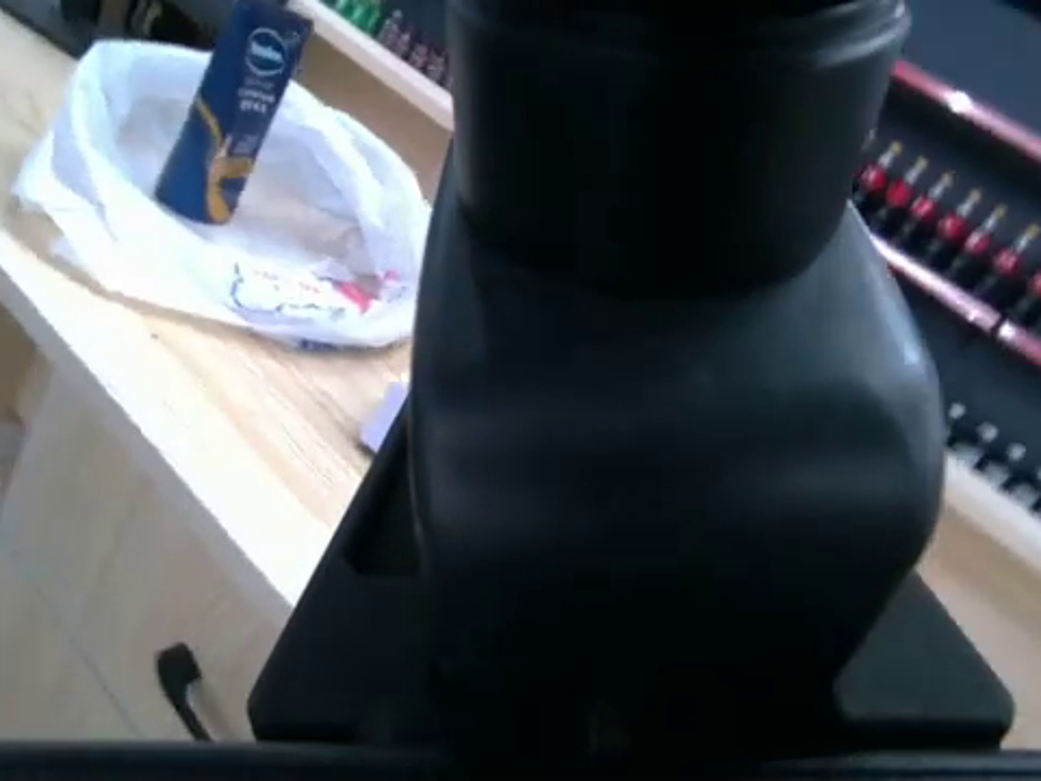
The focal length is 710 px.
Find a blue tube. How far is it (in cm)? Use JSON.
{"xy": [259, 50], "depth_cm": 49.5}
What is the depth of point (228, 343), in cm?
46.4
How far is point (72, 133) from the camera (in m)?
0.460
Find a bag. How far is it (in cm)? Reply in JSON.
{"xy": [339, 196], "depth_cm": 67.2}
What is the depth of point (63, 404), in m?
0.391
